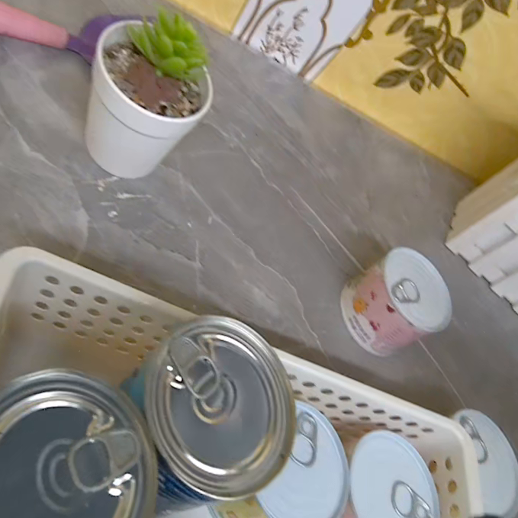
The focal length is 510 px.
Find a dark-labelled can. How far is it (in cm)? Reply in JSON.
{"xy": [213, 387], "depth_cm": 26.1}
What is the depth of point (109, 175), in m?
0.43
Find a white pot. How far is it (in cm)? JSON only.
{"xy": [131, 136], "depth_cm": 38.4}
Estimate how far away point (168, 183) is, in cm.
45.7
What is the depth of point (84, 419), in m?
0.22
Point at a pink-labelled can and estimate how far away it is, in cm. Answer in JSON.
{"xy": [396, 297], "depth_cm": 43.4}
